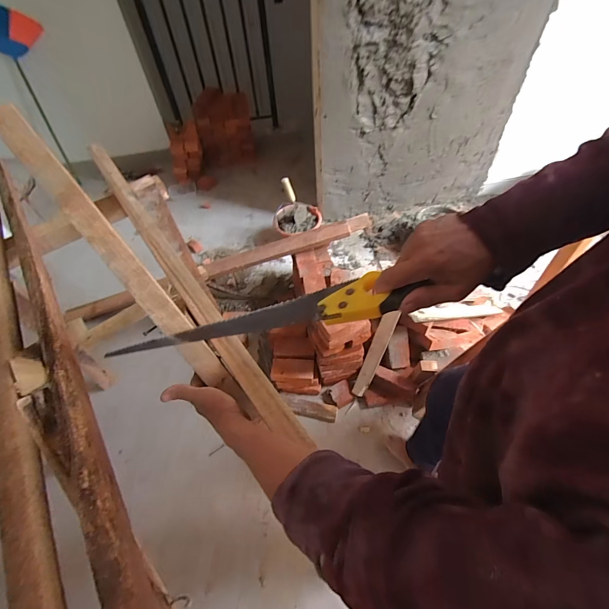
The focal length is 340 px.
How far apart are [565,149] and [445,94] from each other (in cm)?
86.4

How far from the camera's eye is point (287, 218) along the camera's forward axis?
1653 millimetres

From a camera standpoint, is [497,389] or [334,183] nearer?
[497,389]

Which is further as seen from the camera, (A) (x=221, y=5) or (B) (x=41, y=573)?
(A) (x=221, y=5)

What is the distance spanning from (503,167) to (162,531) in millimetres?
2217

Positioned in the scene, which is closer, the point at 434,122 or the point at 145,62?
the point at 434,122

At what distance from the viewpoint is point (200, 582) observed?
3.225 feet

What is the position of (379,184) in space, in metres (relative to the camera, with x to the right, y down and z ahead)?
(0.383, -0.615, 1.721)

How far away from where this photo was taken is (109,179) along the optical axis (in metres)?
0.79

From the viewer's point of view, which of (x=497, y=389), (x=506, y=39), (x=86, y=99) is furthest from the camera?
(x=86, y=99)

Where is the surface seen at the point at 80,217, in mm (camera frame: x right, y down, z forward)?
(-297, -115, 446)

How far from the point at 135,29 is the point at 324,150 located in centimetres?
114.9

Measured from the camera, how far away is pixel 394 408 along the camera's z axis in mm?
1259

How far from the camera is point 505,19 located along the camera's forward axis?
1.26 meters

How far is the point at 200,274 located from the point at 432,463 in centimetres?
98.0

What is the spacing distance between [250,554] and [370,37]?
1.81 m

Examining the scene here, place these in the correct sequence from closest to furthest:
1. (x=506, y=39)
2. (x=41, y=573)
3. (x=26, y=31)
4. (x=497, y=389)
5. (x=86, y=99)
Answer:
(x=497, y=389) < (x=41, y=573) < (x=506, y=39) < (x=26, y=31) < (x=86, y=99)

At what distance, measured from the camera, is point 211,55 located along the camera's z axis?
190.1cm

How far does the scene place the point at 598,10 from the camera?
132.5cm

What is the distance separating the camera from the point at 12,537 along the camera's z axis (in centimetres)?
39.1

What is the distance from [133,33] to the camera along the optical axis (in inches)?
66.07

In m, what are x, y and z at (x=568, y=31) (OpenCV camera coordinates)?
(1.069, -1.104, 1.364)

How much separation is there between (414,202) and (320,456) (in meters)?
1.82
